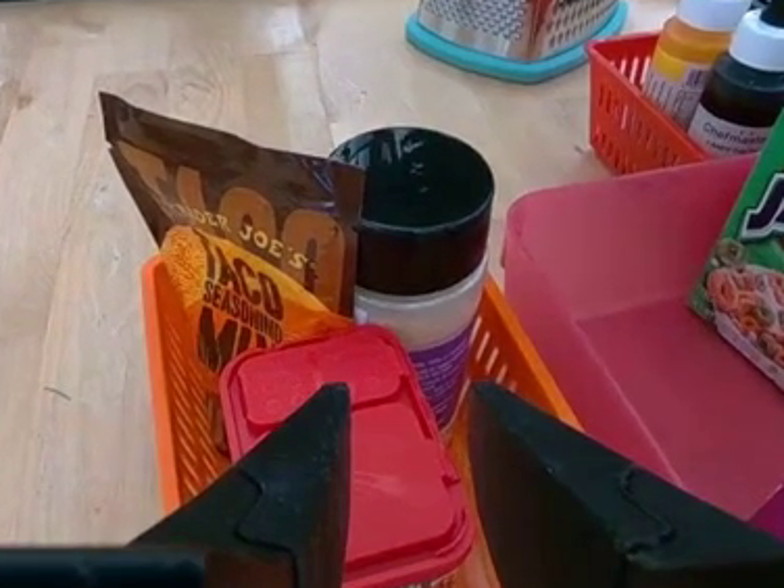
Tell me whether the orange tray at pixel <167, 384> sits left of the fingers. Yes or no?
Yes
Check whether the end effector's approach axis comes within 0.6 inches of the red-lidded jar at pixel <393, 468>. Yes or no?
No
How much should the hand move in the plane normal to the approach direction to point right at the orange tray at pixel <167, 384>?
Left: 6 centimetres, down: 4 centimetres
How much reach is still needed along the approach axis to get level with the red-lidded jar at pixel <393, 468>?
3 centimetres
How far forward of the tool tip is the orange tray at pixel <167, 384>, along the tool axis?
8 centimetres
